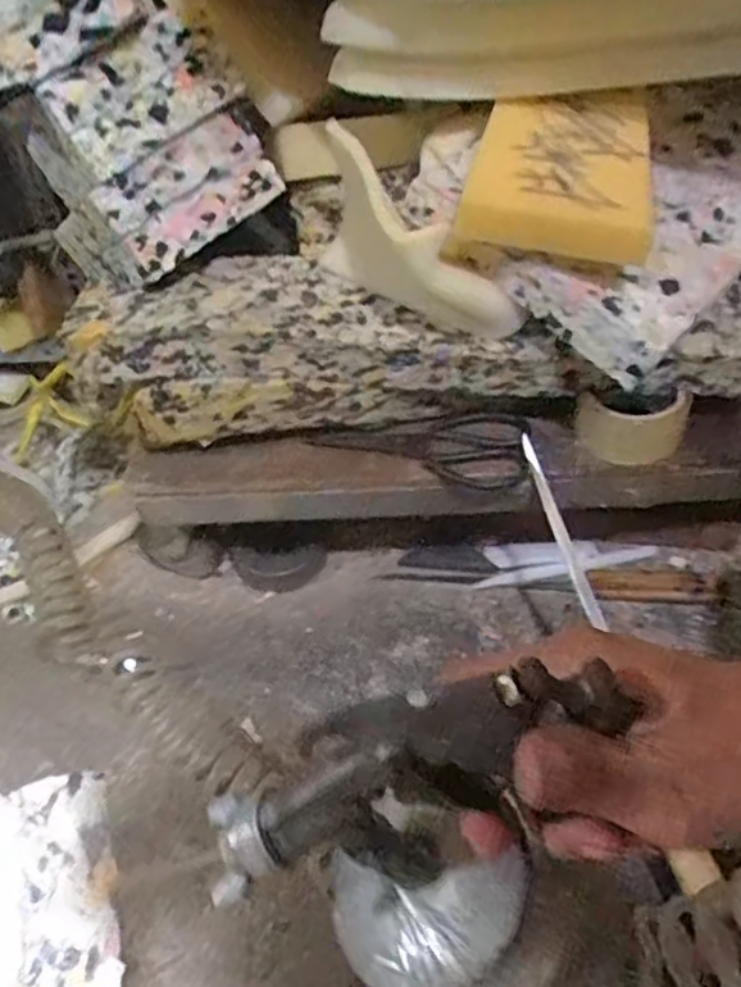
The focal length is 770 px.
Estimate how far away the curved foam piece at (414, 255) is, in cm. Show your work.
Endpoints: (324, 125), (523, 321)
Physical size ≈ 23.8 cm
Apparent size = √((523 − 324)² + (321 − 125)²) = 279 px
Distance from the camera = focal length × physical size / apparent size = 770 × 23.8 / 279 = 65.7 cm
